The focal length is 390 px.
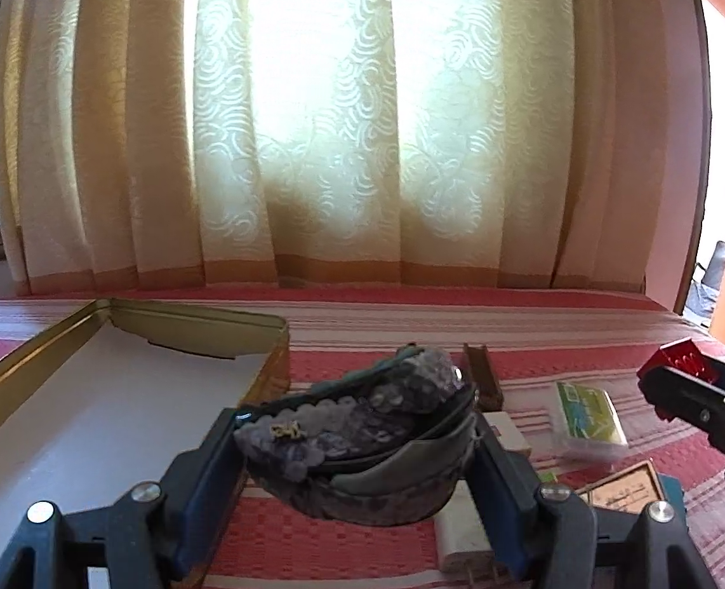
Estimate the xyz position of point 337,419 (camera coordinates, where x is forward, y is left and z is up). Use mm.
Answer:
(91, 6, -31)

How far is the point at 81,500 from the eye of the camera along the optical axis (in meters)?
0.152

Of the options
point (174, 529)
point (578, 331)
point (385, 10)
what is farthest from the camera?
point (578, 331)

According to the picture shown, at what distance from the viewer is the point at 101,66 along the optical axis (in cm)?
32.6

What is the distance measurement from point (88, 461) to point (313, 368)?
0.199 m

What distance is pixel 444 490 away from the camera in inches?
3.32

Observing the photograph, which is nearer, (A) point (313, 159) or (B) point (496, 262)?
(A) point (313, 159)

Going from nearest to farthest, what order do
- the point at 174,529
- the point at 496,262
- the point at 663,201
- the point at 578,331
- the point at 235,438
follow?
the point at 174,529 → the point at 235,438 → the point at 578,331 → the point at 496,262 → the point at 663,201

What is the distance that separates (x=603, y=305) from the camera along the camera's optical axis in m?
0.539

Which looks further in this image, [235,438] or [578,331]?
[578,331]

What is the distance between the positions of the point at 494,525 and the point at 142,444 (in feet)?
0.724

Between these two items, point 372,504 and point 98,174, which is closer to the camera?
point 372,504

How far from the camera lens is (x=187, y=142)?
39.8cm

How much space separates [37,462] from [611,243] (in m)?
0.780

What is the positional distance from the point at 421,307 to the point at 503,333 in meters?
0.106

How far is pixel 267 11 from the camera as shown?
372 millimetres

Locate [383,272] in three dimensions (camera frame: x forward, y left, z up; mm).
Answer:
(518, -28, 29)

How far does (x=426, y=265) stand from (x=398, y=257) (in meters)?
0.047

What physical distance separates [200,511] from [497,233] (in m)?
0.521

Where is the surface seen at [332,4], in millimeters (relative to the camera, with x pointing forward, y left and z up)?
(363, 31, 343)

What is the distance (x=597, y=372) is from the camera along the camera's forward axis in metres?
0.345

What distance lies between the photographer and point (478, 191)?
0.485 m

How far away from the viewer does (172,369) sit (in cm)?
28.9
